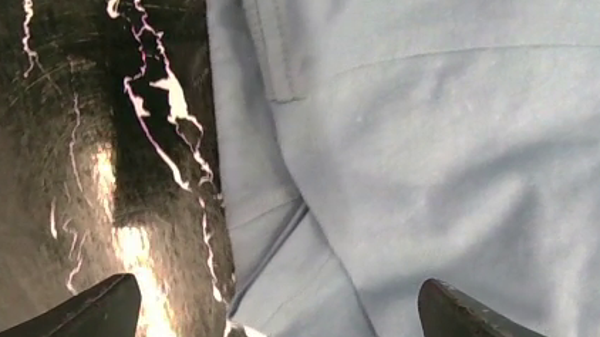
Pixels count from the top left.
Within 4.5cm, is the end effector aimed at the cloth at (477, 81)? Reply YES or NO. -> NO.
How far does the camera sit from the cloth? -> 19.3cm.
